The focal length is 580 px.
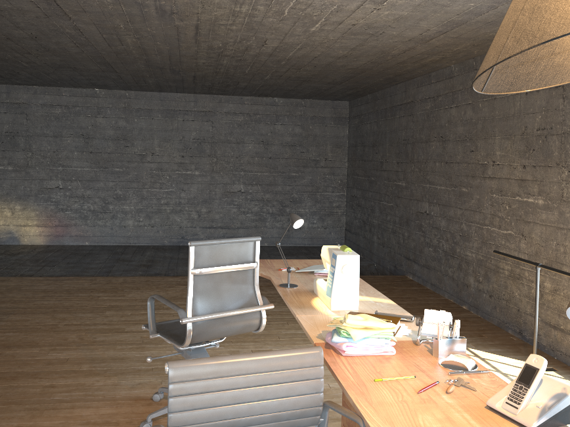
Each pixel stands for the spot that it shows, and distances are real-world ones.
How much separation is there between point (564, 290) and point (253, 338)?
239 centimetres

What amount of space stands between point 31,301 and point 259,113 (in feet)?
17.7

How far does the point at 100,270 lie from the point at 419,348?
6.15 metres

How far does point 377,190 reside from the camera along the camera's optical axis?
339 inches

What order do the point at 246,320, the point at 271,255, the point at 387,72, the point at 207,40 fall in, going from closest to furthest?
the point at 246,320, the point at 207,40, the point at 387,72, the point at 271,255

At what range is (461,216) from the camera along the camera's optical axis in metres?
5.96

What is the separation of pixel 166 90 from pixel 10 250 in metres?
3.46

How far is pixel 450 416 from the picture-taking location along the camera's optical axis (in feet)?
5.46

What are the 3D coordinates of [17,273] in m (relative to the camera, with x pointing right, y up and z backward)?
(-3.34, -0.74, -7.34)

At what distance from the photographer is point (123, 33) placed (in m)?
5.02

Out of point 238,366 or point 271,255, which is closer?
point 238,366

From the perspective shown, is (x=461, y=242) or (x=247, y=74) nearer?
(x=461, y=242)

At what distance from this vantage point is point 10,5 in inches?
165

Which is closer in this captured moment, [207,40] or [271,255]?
[207,40]

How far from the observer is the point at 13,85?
9295 mm

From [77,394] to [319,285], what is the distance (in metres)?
1.68

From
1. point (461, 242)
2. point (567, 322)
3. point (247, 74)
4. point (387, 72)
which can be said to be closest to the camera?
point (567, 322)

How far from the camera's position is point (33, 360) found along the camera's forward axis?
161 inches

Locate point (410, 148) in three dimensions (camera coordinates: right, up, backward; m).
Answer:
(1.60, 0.83, -7.34)

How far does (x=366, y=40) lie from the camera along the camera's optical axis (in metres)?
5.03

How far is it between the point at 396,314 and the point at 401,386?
2.72 ft

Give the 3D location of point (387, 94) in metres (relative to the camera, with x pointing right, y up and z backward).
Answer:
(1.47, 1.71, -8.18)

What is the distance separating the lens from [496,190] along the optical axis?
527cm
